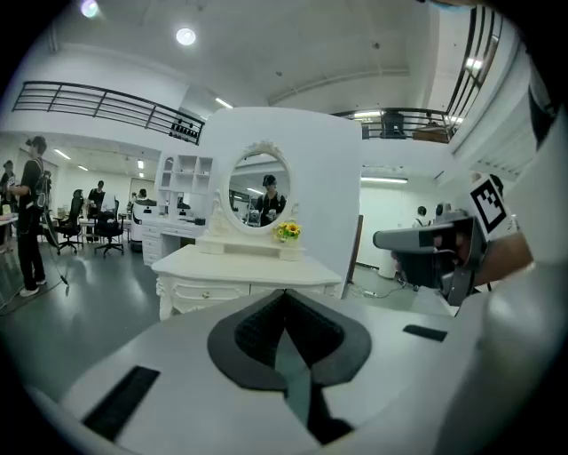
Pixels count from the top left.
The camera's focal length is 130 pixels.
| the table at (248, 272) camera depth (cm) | 63.9 |
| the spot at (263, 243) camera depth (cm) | 90.3 |
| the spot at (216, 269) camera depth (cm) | 59.8 |
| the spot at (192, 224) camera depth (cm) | 187.2 |
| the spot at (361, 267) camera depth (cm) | 336.0 |
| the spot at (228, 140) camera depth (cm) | 213.6 |
